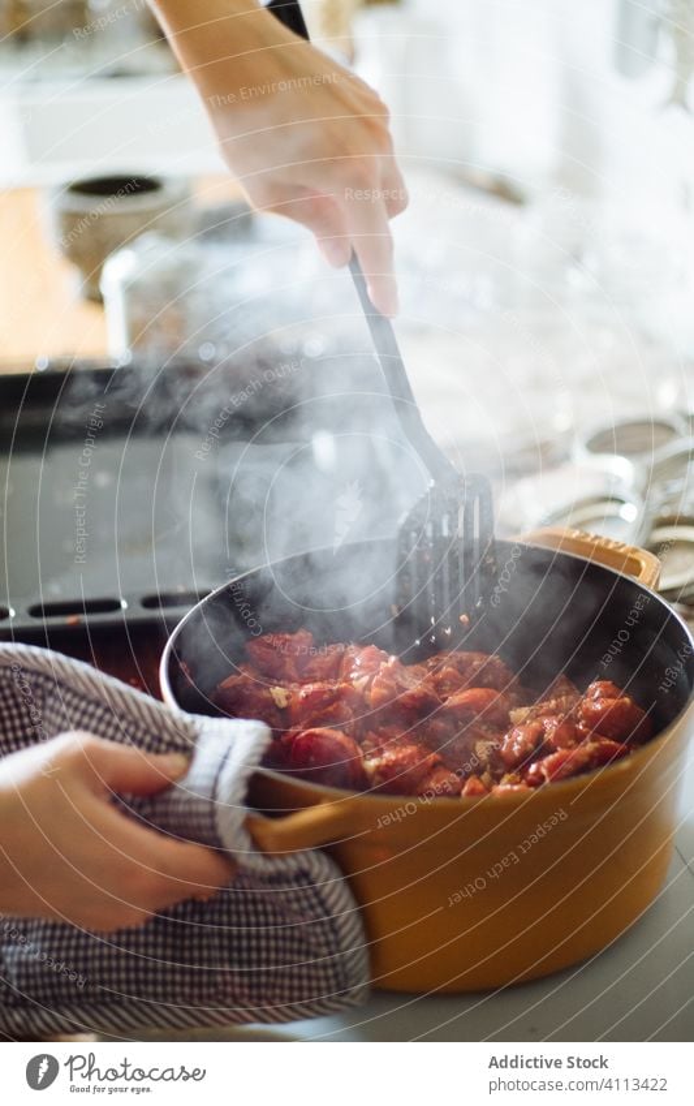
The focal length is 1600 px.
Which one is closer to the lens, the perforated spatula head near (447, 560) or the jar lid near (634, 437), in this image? the perforated spatula head
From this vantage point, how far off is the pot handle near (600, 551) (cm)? 81.6 centimeters
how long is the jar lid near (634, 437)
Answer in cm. 6.8 centimeters
